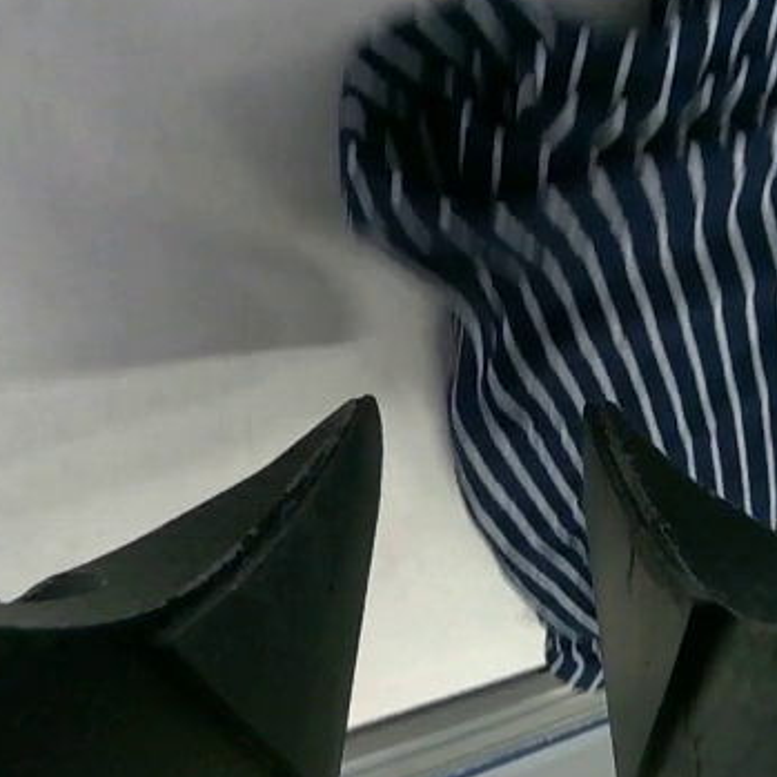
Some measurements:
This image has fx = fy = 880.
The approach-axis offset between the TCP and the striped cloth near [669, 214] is 1.1 inches.
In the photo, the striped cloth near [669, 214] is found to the right of the gripper.
